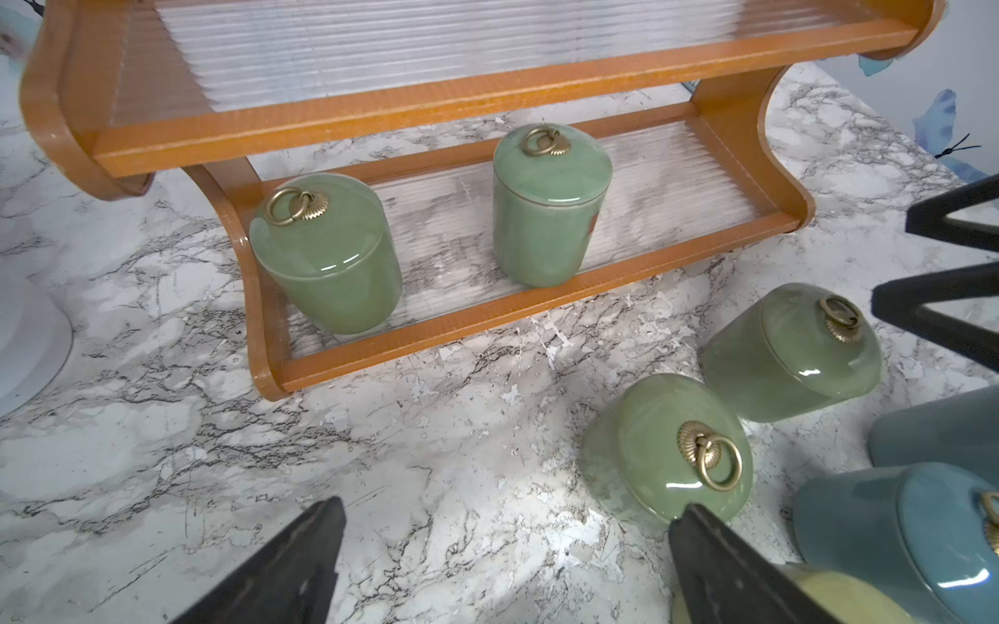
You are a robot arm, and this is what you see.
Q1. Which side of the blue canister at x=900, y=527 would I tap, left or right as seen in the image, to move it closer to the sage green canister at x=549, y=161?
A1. Right.

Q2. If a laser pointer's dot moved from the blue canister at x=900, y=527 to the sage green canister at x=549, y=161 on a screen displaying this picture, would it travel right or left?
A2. Left.

